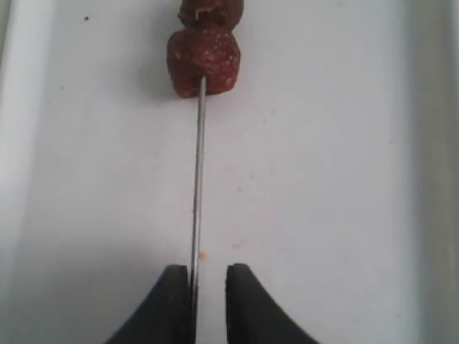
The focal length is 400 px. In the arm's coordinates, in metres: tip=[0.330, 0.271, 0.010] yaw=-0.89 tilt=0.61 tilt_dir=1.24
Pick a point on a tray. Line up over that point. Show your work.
Tray: at (335, 191)
Spot straight below the gripper: (230, 288)
Error right in the image ≈ 0.036 m
Error up in the image ≈ 0.034 m
Image right, in the arm's axes = (cos(yaw), sin(yaw)) = (cos(-0.89), sin(-0.89)) = (0.629, -0.777)
Image up, in the arm's axes = (-sin(yaw), cos(yaw)) = (0.777, 0.629)
Move = error right × image right + error up × image up = 0.036 × (0.629, -0.777) + 0.034 × (0.777, 0.629) = (0.049, -0.007) m
Goal = tip + move = (0.330, 0.271) + (0.049, -0.007) = (0.379, 0.264) m
Distance to move = √(0.049² + (-0.007)²) = 0.049 m
Already lined up (within 0.02 m)? 0.049 ≥ 0.02, so no
